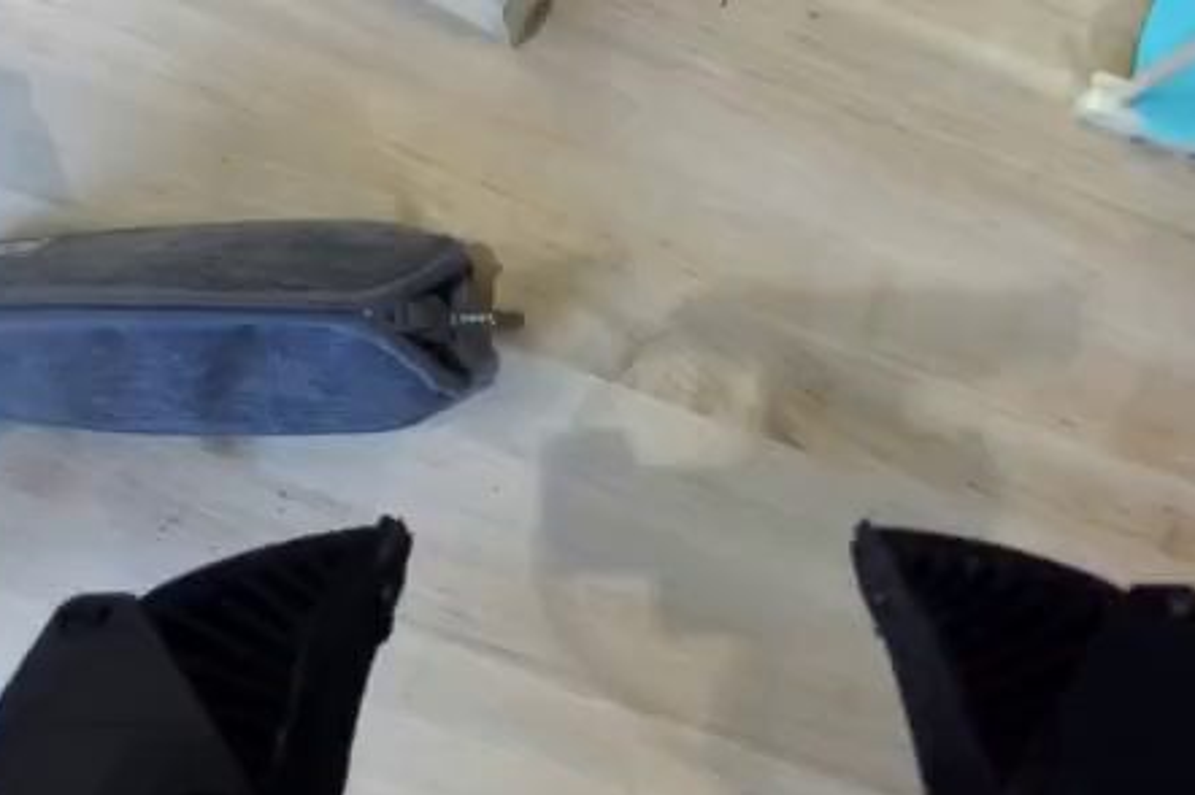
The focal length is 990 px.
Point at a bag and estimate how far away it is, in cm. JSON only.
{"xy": [152, 323], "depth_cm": 34.9}
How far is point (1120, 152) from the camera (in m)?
0.43
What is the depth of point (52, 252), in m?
0.39
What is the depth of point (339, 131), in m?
0.43
